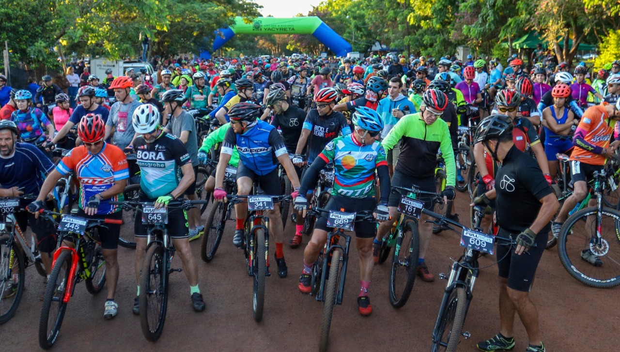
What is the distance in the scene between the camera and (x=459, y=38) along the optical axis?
3161cm

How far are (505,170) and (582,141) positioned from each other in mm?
3080

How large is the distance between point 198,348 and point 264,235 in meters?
1.29

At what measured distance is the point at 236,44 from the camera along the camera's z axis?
63.1m

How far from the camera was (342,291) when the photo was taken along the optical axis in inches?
194

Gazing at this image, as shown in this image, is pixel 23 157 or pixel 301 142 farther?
pixel 301 142

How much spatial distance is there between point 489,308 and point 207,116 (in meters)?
7.27

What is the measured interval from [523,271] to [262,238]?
2494mm

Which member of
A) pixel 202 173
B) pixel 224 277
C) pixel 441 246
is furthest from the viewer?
pixel 202 173

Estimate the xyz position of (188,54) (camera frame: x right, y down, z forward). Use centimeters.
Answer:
(-1510, -1501, 6619)

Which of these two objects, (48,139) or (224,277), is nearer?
(224,277)

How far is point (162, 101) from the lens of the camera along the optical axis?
794cm

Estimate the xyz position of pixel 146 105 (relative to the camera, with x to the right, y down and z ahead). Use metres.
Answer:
(-1.63, -0.70, 5.31)

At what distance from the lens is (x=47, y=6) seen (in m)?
18.3

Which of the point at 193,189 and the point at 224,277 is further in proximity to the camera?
the point at 193,189

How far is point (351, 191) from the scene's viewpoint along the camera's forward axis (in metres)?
5.40

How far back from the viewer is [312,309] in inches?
223

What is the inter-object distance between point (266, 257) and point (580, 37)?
74.6ft

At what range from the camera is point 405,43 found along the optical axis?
136ft

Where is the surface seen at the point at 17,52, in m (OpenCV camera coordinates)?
(-9.65, -4.08, 17.62)

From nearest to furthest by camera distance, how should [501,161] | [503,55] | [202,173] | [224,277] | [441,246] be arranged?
[501,161] < [224,277] < [441,246] < [202,173] < [503,55]

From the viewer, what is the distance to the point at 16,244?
538 cm

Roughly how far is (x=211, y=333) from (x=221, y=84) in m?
6.45
